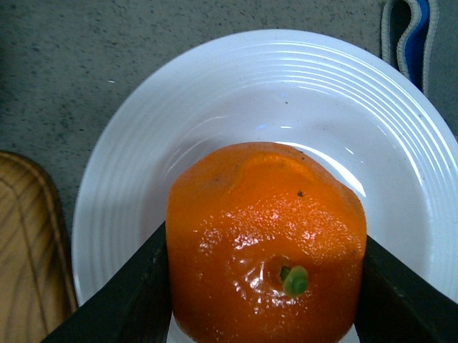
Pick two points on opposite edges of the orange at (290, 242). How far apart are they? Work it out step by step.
True size ~ 5.4 cm
Endpoints: (167, 242), (365, 242)
Apparent size = 365 - 167 = 198 px
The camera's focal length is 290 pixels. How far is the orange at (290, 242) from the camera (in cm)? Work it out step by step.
Depth = focal length * true size / apparent size = 290 * 5.4 / 198 = 7.9 cm
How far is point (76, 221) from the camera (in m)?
0.131
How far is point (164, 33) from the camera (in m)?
0.189
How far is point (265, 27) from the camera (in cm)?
20.3
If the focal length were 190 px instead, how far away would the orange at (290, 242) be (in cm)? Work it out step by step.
Depth = focal length * true size / apparent size = 190 * 5.4 / 198 = 5.2 cm
